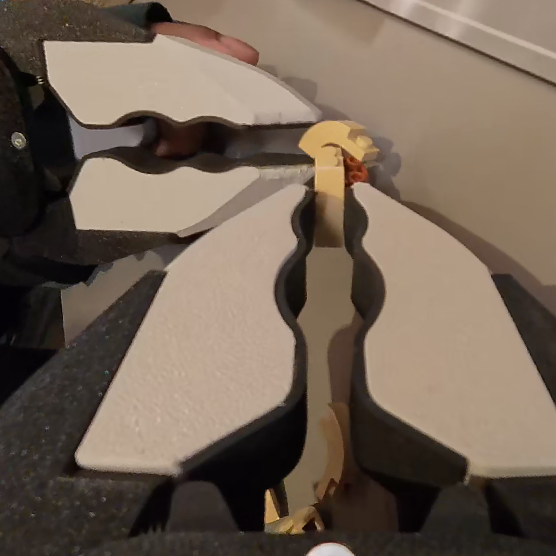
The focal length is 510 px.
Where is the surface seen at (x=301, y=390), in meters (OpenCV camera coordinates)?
(0.004, 0.015, 0.076)

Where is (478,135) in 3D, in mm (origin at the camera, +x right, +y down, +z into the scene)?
(57, -42, 136)

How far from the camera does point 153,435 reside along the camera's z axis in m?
0.071

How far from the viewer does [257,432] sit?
0.232 ft

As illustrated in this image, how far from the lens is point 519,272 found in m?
0.122

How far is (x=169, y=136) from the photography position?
0.214 m

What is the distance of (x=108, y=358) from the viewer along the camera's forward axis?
0.082m

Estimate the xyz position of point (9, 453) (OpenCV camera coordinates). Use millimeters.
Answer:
(-33, 21, 71)

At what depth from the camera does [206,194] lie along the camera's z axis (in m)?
0.167

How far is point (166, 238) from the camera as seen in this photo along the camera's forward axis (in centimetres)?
18.0

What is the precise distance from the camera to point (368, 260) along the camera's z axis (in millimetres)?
98

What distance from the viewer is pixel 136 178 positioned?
174mm
